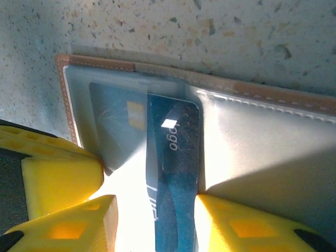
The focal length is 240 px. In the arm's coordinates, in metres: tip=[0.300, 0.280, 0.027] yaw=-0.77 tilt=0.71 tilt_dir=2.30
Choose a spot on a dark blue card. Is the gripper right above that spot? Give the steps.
Dark blue card: at (173, 165)
Spot straight below the gripper: (169, 195)
Gap right in the picture ≈ 0.002 m
Gap up in the picture ≈ 0.016 m
Picture right, in the arm's axes = (cos(yaw), sin(yaw)) = (cos(-0.77), sin(-0.77)) = (0.718, -0.696)
Picture up, in the arm's axes = (-sin(yaw), cos(yaw)) = (0.696, 0.718)
Move = gap right * picture right + gap up * picture up = 0.002 * (0.718, -0.696) + 0.016 * (0.696, 0.718) = (0.013, 0.010) m
New position = tip + move = (0.300, 0.280) + (0.013, 0.010) = (0.313, 0.290) m
Length of the move = sqrt(0.013^2 + 0.010^2) = 0.016 m
Lined up (within 0.02 m)? 0.016 < 0.02, so yes
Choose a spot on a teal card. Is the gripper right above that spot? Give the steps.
Teal card: at (119, 123)
Spot straight below the gripper: (169, 195)
Gap right in the picture ≈ -0.026 m
Gap up in the picture ≈ 0.026 m
Picture right, in the arm's axes = (cos(yaw), sin(yaw)) = (cos(-0.77), sin(-0.77)) = (0.718, -0.696)
Picture up, in the arm's axes = (-sin(yaw), cos(yaw)) = (0.696, 0.718)
Move = gap right * picture right + gap up * picture up = -0.026 * (0.718, -0.696) + 0.026 * (0.696, 0.718) = (-0.001, 0.037) m
New position = tip + move = (0.300, 0.280) + (-0.001, 0.037) = (0.299, 0.317) m
Length of the move = sqrt((-0.001)^2 + 0.037^2) = 0.037 m
Lined up (within 0.02 m)? 0.037 >= 0.02, so no
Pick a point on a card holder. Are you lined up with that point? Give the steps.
Card holder: at (260, 147)
Spot straight below the gripper: (169, 195)
Gap right in the picture ≈ 0.031 m
Gap up in the picture ≈ 0.033 m
Picture right, in the arm's axes = (cos(yaw), sin(yaw)) = (cos(-0.77), sin(-0.77)) = (0.718, -0.696)
Picture up, in the arm's axes = (-sin(yaw), cos(yaw)) = (0.696, 0.718)
Move = gap right * picture right + gap up * picture up = 0.031 * (0.718, -0.696) + 0.033 * (0.696, 0.718) = (0.045, 0.002) m
New position = tip + move = (0.300, 0.280) + (0.045, 0.002) = (0.345, 0.282) m
Length of the move = sqrt(0.045^2 + 0.002^2) = 0.045 m
Lined up (within 0.02 m)? 0.045 >= 0.02, so no
